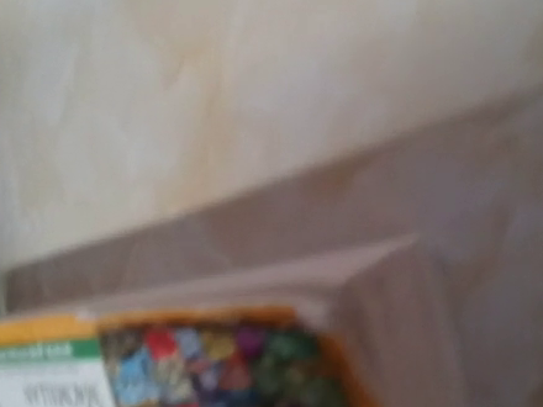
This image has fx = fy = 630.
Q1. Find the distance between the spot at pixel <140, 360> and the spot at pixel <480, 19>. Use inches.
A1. 3.1 in.

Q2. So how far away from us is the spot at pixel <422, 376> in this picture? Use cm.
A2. 8.9 cm.

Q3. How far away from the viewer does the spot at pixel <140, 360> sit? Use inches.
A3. 4.1 in.

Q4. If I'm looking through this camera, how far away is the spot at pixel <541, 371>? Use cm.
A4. 9.1 cm.

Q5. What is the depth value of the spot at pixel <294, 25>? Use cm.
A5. 11.2 cm.

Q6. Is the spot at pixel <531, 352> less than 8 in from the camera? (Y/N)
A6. Y.

